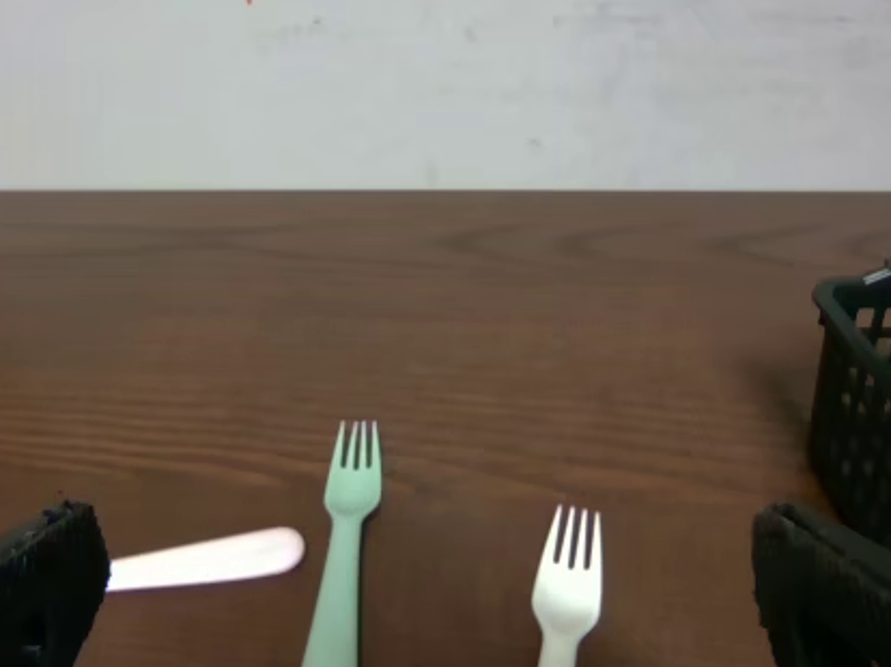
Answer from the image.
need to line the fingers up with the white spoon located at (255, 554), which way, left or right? Left, I think.
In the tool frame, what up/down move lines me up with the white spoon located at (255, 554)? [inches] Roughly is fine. For the arm to point straight at the white spoon located at (255, 554), its up/down shift in gripper coordinates is 6 in down.
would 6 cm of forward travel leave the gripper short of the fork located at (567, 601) yes
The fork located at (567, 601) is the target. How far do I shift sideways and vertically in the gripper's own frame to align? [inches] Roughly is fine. Aligning the claw with the fork located at (567, 601) in the end effector's frame takes 2 in right and 6 in down.
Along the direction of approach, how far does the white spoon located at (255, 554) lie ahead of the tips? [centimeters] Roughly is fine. Still 14 cm.
